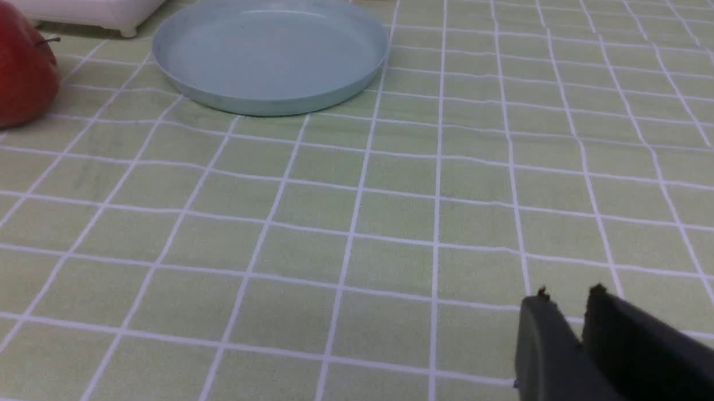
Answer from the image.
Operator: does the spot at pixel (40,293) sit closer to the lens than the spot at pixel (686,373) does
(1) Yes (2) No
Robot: 2
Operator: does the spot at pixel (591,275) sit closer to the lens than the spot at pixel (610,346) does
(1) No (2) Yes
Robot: 1
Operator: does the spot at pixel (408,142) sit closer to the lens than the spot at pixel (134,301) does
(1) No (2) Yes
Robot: 1
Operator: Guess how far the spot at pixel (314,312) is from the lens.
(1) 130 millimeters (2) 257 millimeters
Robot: 2
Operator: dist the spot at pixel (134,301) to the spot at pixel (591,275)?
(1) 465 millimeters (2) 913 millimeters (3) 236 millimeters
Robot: 3
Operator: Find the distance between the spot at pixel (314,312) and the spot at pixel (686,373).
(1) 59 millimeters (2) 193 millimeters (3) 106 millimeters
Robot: 2
